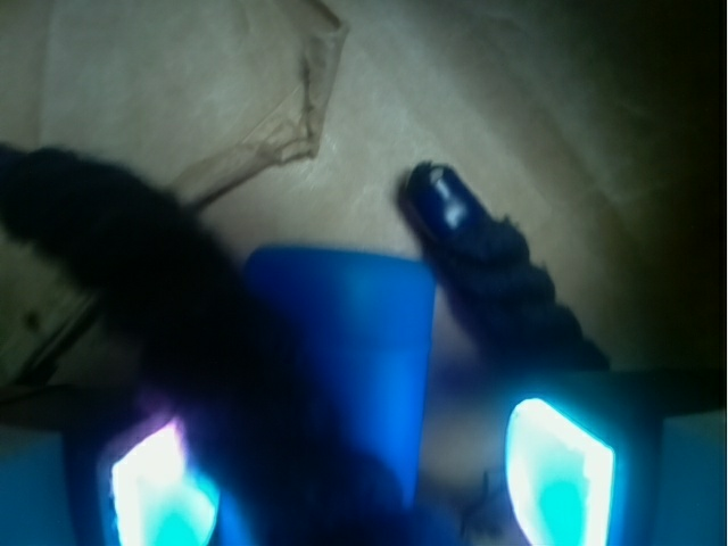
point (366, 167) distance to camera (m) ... 0.079
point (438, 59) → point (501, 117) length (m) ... 0.018
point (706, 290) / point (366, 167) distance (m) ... 0.096
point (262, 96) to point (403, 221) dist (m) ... 0.038
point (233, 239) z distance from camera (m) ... 0.077
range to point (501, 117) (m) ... 0.080
